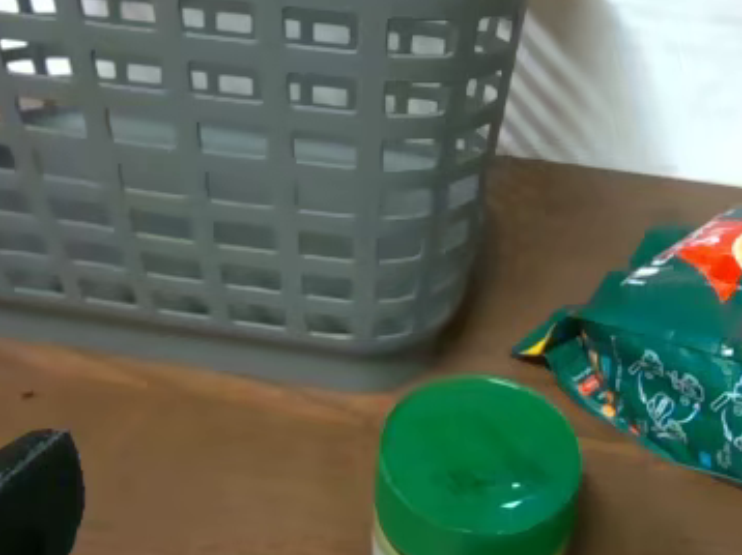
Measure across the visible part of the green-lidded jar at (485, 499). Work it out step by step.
Physical size ≈ 6.2 cm
Endpoints: (373, 494), (576, 504)
Apparent size = √((576 - 373)² + (504 - 494)²) = 203 px
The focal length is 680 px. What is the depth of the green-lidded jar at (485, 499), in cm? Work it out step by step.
Depth = focal length · physical size / apparent size = 680 · 6.2 / 203 = 20.8 cm
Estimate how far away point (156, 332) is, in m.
0.32
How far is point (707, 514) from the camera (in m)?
0.30
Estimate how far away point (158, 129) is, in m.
0.26
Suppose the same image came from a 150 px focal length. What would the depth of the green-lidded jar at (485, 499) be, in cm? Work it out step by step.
Depth = focal length · physical size / apparent size = 150 · 6.2 / 203 = 4.6 cm
